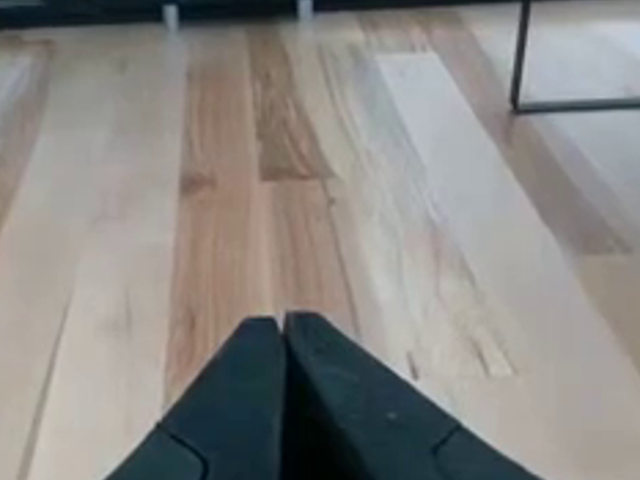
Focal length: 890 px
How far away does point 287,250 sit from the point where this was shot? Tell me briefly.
The distance between the lens and point 287,250 is 415 mm.
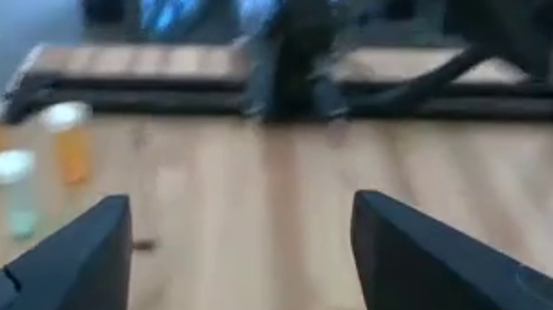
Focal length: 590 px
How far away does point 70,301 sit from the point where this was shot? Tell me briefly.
The distance between the lens and point 70,301 is 67 mm.
